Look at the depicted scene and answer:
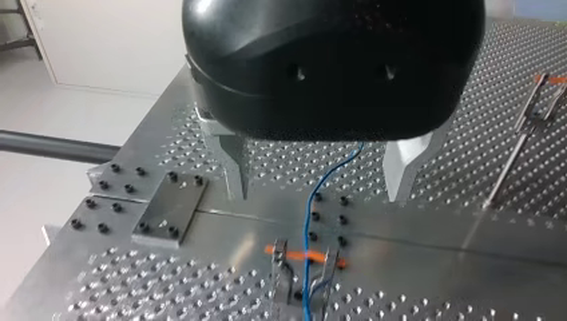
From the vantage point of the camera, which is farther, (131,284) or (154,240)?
(154,240)

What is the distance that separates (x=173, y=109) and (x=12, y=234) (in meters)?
1.047

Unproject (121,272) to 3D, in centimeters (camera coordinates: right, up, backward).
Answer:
(-15.6, -9.3, -38.2)

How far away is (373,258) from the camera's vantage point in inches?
15.99

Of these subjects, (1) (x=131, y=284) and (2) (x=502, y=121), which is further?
(2) (x=502, y=121)

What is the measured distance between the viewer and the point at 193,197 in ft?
1.486

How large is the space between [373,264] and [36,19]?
182.4 centimetres

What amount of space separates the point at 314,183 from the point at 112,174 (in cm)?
23.8

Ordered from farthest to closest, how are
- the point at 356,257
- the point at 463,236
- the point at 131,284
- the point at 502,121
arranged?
the point at 502,121, the point at 463,236, the point at 356,257, the point at 131,284

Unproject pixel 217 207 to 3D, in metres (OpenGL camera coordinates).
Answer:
(-0.078, -0.038, -0.448)

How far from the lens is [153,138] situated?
1.755ft

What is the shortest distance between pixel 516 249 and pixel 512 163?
8.9cm

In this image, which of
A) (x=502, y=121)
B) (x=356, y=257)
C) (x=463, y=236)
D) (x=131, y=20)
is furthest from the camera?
(x=131, y=20)

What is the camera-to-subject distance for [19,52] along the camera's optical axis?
211.2cm

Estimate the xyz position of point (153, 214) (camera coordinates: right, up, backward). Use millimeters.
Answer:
(-143, -44, -431)

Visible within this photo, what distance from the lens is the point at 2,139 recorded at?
564mm

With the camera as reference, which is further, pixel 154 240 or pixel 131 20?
pixel 131 20

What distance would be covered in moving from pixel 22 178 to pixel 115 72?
583 millimetres

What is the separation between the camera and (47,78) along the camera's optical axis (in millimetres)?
1943

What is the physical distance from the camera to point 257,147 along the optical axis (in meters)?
0.531

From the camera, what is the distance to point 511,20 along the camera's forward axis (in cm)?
91.1

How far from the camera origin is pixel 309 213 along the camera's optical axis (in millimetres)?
441

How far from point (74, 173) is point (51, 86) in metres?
0.635
